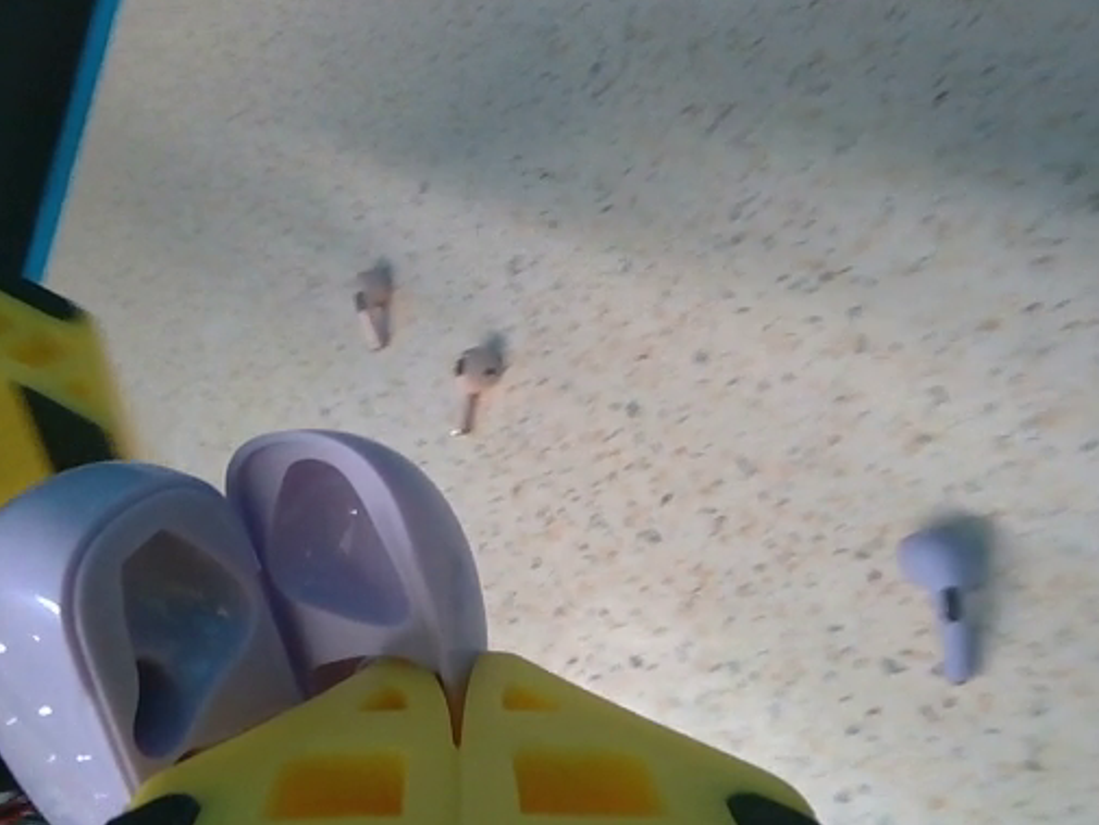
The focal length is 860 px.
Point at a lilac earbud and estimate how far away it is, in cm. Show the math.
Pixel: (945, 556)
Edge pixels: (944, 521), (944, 673)
Size in pixels = 673 - 521 = 152 px
Real size ~ 3.4 cm
Depth = focal length * real size / size in pixels = 860 * 3.4 / 152 = 19.2 cm
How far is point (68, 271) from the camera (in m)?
0.608
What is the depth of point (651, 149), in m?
0.267
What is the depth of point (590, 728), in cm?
7.3
